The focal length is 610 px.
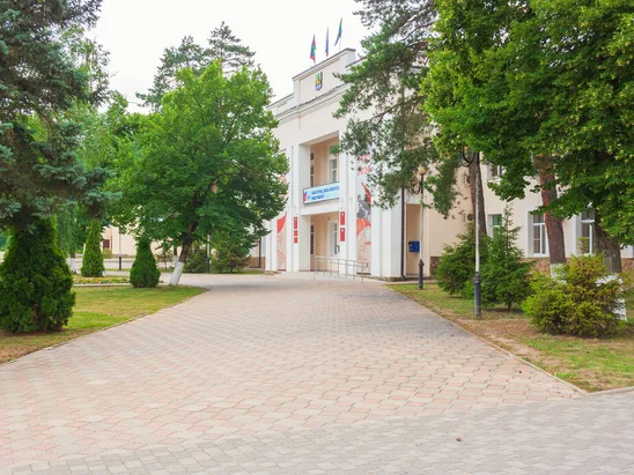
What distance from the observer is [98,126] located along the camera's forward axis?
2864 centimetres

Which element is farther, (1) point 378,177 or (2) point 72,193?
(1) point 378,177

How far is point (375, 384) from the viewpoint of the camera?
7.30 metres

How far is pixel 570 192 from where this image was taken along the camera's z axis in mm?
11215

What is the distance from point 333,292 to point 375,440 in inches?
648

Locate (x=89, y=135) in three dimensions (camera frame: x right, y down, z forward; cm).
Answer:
(-1036, -464, 2743)

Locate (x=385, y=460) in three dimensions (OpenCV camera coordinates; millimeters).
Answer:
(533, 1732, 4713)

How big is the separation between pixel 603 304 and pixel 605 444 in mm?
6492

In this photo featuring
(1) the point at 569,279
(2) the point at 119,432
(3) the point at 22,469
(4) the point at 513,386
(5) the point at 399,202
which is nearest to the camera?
(3) the point at 22,469

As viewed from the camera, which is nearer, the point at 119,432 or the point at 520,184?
the point at 119,432

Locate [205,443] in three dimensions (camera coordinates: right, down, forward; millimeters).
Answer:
(-942, 1736, 5094)

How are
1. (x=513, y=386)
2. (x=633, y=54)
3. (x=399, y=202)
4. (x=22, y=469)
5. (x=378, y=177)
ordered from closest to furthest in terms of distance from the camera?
1. (x=22, y=469)
2. (x=513, y=386)
3. (x=633, y=54)
4. (x=378, y=177)
5. (x=399, y=202)

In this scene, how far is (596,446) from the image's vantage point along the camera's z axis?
4985mm

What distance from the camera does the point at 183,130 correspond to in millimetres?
23227

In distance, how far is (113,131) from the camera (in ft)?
111

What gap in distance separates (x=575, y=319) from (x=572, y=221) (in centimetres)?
1459

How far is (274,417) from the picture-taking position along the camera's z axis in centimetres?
587

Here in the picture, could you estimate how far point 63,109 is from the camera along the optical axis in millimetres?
11131

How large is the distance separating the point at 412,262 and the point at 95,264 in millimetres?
16571

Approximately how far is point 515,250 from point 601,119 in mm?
5932

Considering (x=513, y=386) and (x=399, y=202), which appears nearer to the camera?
(x=513, y=386)

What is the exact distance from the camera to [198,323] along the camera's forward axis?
43.9ft

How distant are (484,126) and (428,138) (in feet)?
25.4
